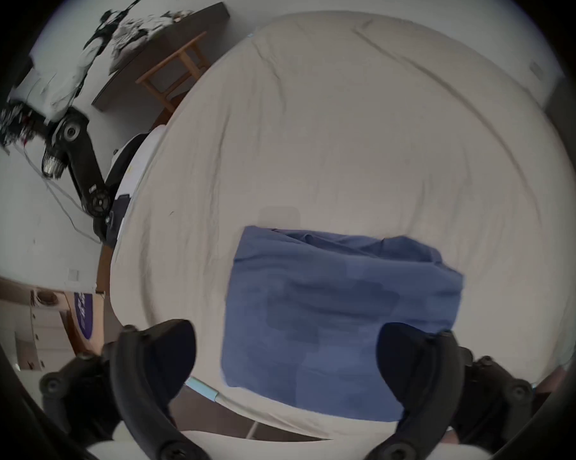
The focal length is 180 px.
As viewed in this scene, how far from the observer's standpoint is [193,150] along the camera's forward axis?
0.268 metres

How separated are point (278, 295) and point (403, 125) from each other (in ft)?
0.919

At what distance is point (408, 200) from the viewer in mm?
174

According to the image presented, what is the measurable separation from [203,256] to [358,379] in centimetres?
23.1

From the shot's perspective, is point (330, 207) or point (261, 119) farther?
point (261, 119)

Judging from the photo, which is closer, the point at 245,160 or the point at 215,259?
the point at 215,259

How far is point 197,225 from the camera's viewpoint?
8.81 inches

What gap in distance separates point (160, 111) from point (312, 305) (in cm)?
192.3

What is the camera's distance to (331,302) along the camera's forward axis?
0.550ft

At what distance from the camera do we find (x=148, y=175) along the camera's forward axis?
289mm

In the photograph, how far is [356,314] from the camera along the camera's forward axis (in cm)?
15.9

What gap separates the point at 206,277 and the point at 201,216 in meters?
0.081

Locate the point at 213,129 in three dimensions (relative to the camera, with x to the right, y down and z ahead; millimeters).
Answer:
(-131, -177, 271)

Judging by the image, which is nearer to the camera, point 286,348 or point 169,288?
point 286,348

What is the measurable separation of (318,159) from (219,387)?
31.9 cm

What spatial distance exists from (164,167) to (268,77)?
27.2cm

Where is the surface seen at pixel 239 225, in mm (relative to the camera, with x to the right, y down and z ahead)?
(-57, -5, 210)

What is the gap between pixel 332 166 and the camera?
20.3cm

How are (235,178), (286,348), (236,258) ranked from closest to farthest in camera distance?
(286,348) → (236,258) → (235,178)

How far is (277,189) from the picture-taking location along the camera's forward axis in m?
0.211

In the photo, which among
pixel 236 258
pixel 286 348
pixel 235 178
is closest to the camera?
pixel 286 348

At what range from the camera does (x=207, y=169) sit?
24.6 cm

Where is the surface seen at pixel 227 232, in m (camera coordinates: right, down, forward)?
(-0.073, 0.003, 0.211)
